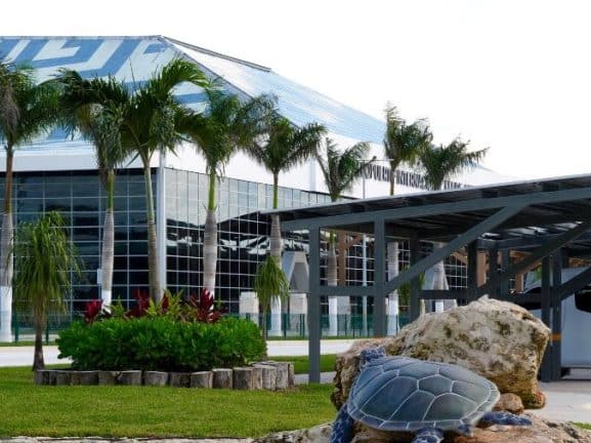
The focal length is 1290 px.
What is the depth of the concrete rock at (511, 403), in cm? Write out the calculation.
Endpoints: (495, 406), (524, 410)
Actual size ≈ 27.0 cm
Size in the image = √((524 − 495)² + (410 − 406)²) = 29 px
Distance = focal length × actual size / size in the image = 1290 × 27.0 / 29 = 1201.0 cm
